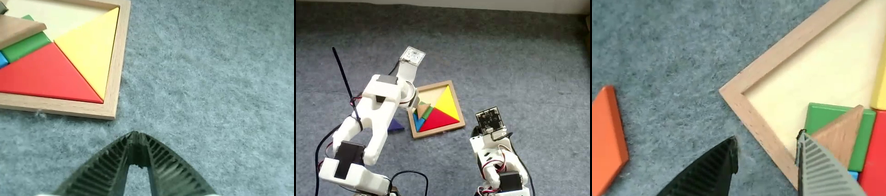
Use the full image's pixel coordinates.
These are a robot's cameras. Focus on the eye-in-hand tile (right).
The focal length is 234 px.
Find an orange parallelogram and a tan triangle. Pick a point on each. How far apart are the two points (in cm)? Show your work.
Orange parallelogram: pixel (605, 140), depth: about 14.3 cm
Tan triangle: pixel (839, 131), depth: about 12.0 cm
Difference across the image: about 13.4 cm
Depth difference = 14.3 - 12.0 = 2.3 cm
Total distance = sqrt(difference across the image^2 + depth difference^2) = sqrt(13.4^2 + 2.3^2) = 13.6 cm
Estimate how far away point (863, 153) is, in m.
0.131
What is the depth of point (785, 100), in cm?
13.8
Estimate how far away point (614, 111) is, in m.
0.143
